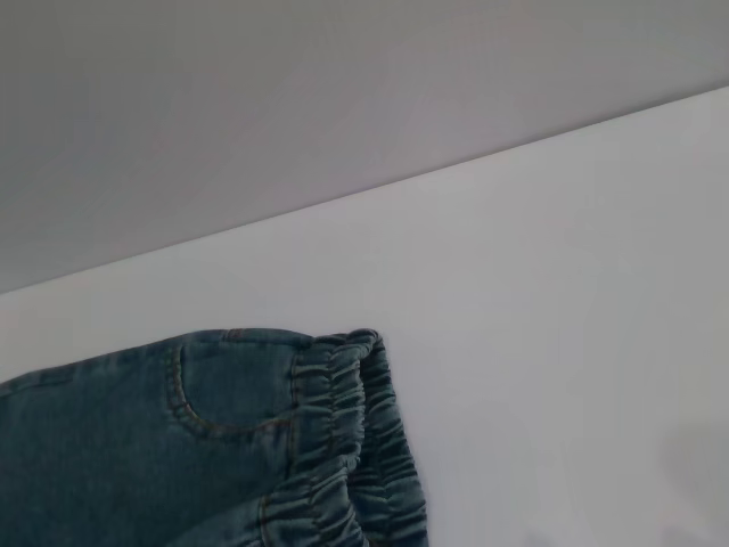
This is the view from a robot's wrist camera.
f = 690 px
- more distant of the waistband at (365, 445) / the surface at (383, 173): The surface at (383, 173)
